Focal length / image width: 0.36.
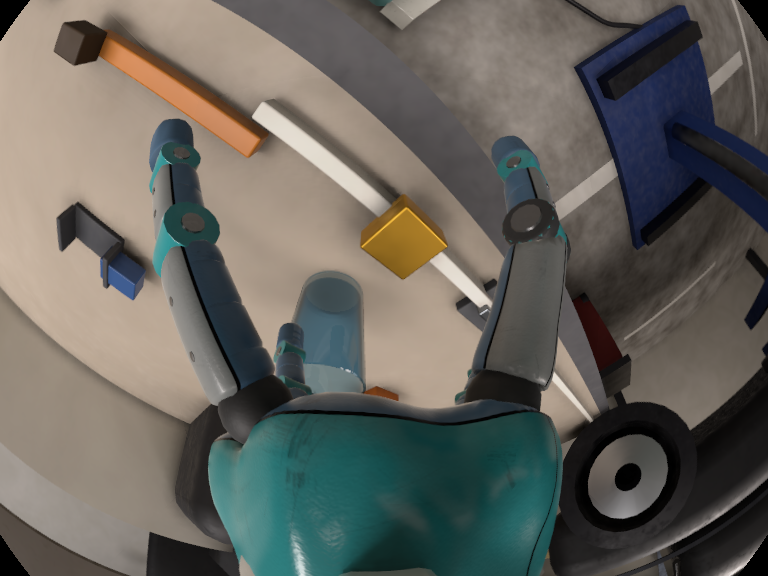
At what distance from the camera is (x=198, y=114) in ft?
0.418

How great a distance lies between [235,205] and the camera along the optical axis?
196mm

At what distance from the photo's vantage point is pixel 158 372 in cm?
40.1

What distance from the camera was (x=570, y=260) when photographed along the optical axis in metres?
1.445

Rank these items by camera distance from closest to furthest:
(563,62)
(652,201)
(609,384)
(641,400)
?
(563,62) < (652,201) < (609,384) < (641,400)

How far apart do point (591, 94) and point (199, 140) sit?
142.8cm

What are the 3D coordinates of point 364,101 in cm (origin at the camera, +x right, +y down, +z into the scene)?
(-1.3, -12.1, 15.0)

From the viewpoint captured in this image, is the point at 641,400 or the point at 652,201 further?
the point at 641,400

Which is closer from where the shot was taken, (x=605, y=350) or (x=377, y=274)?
(x=377, y=274)

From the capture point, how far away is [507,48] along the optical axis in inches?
27.91

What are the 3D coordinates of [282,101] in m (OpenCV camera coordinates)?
(-0.068, -0.124, 0.146)

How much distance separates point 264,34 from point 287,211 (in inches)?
5.43

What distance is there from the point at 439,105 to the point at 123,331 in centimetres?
54.2

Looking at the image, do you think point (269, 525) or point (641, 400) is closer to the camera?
point (269, 525)

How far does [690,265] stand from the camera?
4.838 feet

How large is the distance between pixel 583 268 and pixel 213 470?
1996 millimetres

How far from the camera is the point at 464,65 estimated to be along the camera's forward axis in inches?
30.74

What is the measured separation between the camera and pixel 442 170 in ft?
0.609

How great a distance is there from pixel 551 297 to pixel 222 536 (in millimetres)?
599

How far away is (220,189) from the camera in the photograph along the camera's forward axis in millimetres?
185

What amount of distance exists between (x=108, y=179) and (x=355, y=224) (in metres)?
0.258

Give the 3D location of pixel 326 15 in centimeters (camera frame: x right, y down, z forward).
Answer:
(-3.5, -16.8, 10.7)

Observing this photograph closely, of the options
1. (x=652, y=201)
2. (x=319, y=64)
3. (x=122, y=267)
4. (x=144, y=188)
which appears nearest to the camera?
(x=319, y=64)
